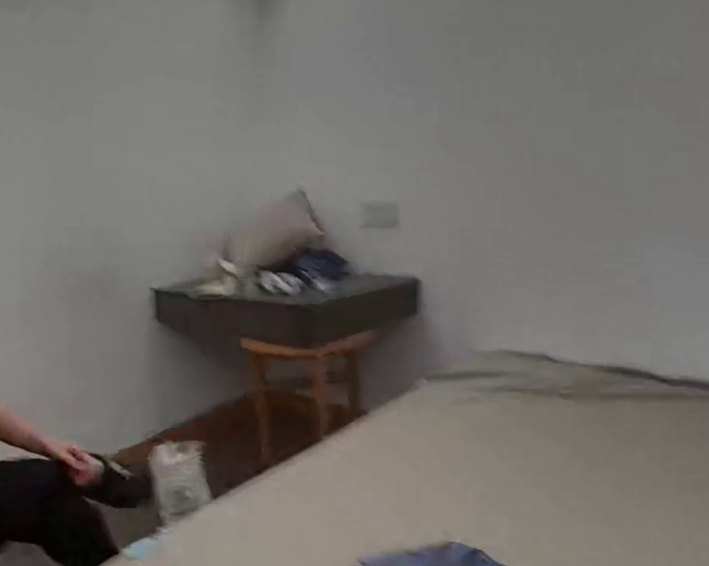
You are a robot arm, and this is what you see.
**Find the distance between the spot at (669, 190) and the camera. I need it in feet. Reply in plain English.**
The depth is 3.7 ft.

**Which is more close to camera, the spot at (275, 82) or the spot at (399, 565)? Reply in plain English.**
The spot at (399, 565) is in front.

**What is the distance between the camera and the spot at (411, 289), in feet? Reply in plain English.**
5.5 ft.

